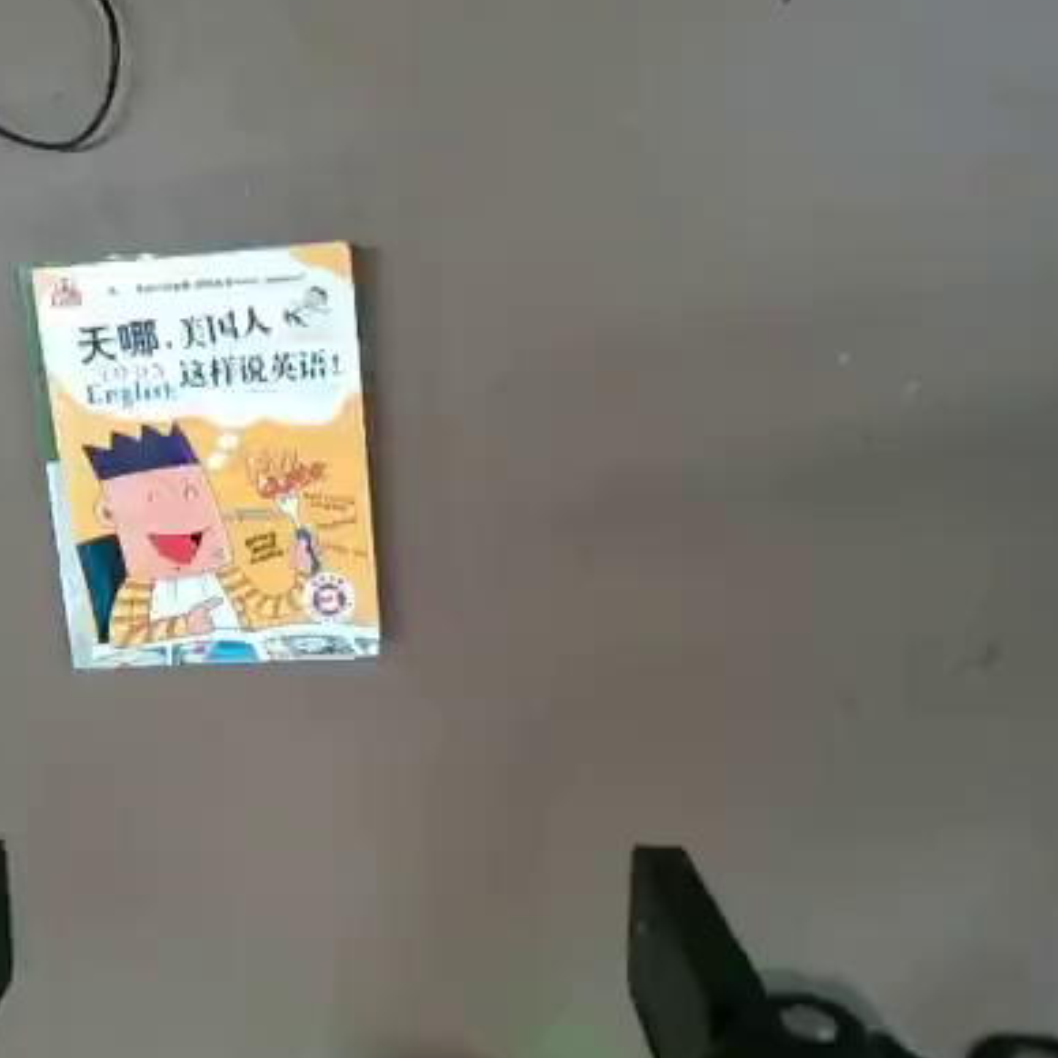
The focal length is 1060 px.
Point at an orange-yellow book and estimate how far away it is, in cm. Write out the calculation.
Pixel: (208, 456)
Endpoints: (190, 257), (222, 662)
Size in pixels = sqrt((222 - 190)**2 + (662 - 257)**2) = 406 px
Physical size ~ 23.2 cm
Depth = focal length * physical size / size in pixels = 1060 * 23.2 / 406 = 60.6 cm
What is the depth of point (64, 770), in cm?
67.4
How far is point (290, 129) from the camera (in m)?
0.576
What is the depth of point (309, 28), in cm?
56.3
